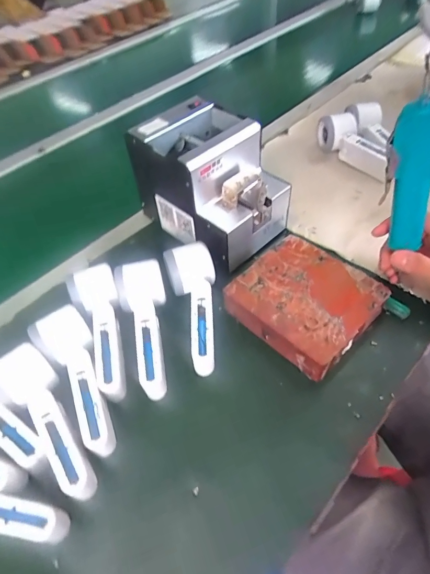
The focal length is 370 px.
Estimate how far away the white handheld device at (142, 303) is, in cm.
43.2
